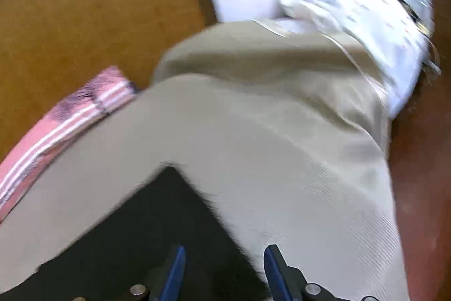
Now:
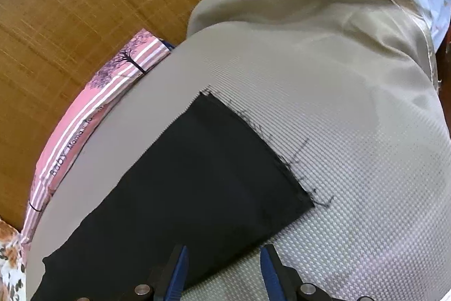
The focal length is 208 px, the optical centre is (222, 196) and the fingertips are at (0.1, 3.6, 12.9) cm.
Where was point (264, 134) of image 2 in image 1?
[224, 221]
